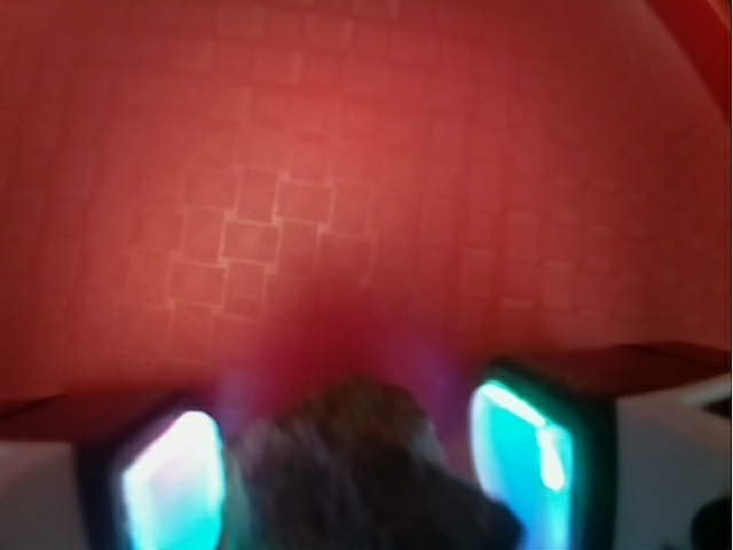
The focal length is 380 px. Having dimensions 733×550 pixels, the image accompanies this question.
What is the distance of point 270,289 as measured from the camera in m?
0.081

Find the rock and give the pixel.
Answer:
(355, 469)

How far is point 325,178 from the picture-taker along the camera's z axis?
0.270 feet

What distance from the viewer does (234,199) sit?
3.16 inches

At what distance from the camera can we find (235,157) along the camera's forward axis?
0.264 ft

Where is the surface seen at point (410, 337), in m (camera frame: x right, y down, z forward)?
(0.014, 0.012, 0.083)

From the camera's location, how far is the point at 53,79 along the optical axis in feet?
0.250

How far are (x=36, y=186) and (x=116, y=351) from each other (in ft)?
0.130

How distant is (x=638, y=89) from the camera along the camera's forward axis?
0.089m

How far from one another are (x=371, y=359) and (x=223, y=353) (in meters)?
0.031

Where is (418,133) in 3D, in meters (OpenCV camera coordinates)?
(0.016, -0.033, 0.084)

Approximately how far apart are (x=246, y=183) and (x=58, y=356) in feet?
0.178

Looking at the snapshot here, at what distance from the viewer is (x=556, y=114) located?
0.087m

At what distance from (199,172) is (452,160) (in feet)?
0.183

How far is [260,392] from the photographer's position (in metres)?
0.080
